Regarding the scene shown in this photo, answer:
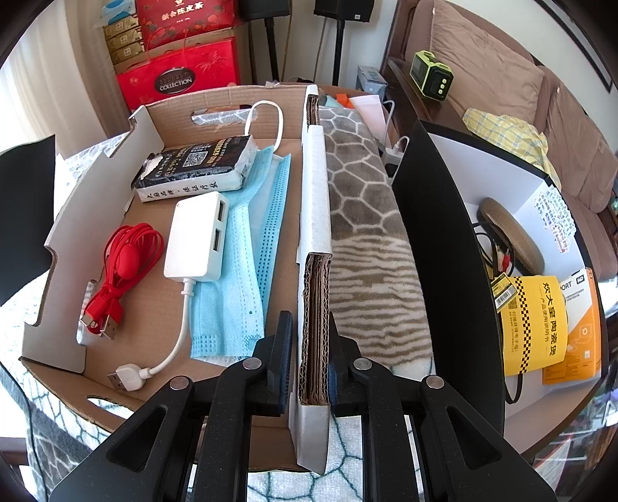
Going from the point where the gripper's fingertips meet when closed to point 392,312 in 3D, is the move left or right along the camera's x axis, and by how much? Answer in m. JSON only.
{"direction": "right", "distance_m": 0.056}

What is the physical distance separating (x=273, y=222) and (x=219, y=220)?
3.3 cm

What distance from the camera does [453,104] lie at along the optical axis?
1.741 ft

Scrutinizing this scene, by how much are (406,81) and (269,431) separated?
2.343 feet

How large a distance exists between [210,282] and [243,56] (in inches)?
28.93

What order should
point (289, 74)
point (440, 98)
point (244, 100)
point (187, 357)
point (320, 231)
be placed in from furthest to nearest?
point (289, 74) → point (440, 98) → point (244, 100) → point (187, 357) → point (320, 231)

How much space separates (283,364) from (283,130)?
0.677 feet

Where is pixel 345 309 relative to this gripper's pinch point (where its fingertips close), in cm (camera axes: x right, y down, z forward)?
(2.5, -0.4, 1.4)

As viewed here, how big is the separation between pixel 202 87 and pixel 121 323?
606mm

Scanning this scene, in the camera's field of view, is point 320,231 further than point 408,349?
No

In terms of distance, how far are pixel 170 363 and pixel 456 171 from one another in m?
0.379

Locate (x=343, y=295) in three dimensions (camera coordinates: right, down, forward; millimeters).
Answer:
(25, 25, 147)

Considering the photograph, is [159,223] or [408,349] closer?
[408,349]

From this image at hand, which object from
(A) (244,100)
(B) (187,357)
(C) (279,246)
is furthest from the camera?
(A) (244,100)

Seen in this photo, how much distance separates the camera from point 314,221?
0.095 metres

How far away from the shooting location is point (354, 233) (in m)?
0.171

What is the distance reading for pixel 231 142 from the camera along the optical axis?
16.2cm

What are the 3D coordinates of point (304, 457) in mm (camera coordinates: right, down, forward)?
(0, 70, 61)

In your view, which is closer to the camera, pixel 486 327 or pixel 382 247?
pixel 486 327

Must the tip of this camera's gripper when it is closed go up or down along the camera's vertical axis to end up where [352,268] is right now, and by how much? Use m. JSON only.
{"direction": "up", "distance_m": 0.028}

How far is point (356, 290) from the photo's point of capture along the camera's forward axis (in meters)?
0.150

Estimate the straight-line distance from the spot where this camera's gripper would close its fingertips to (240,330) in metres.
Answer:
0.037

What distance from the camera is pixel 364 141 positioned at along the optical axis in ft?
0.757

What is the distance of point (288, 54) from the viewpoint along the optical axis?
68.3cm

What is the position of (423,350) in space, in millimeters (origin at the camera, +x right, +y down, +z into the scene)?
(77, 61, 131)

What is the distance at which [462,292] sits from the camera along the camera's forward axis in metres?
0.146

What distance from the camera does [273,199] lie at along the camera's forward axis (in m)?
0.156
